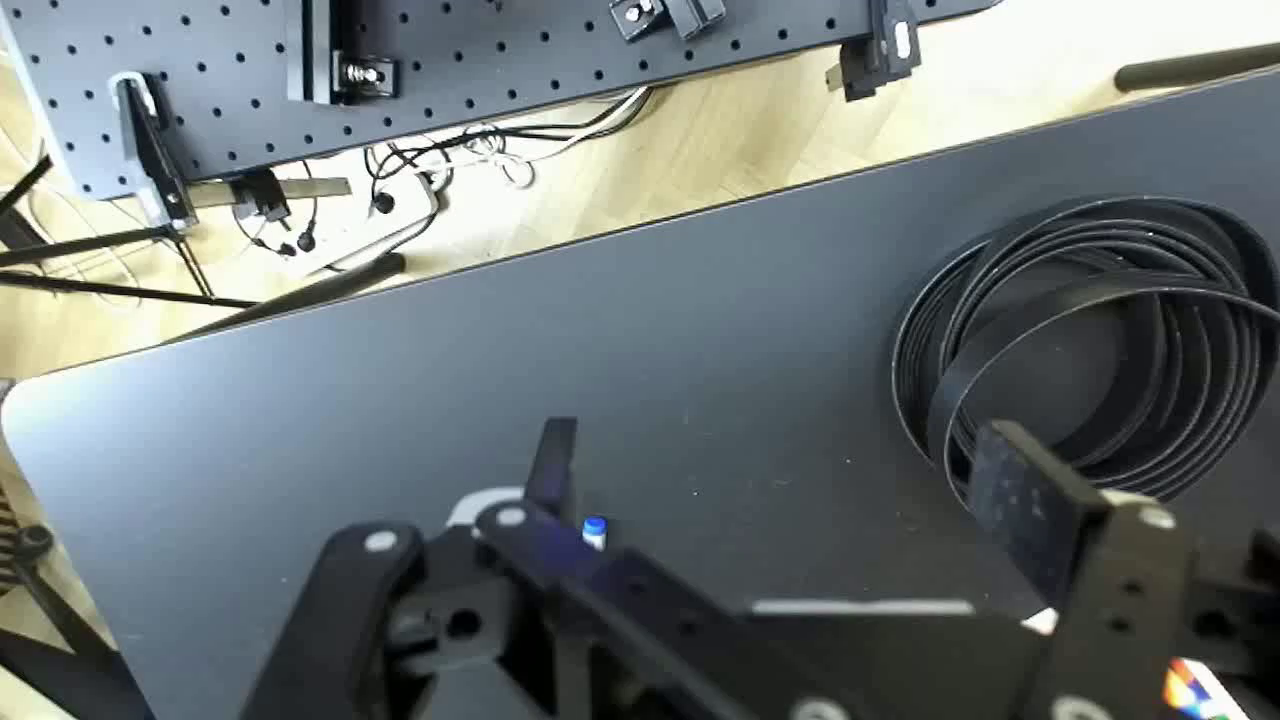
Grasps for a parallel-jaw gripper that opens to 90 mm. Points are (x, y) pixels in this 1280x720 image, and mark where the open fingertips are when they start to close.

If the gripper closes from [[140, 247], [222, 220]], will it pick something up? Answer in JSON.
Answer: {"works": false, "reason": "slips"}

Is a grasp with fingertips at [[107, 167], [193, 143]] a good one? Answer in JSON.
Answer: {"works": true}

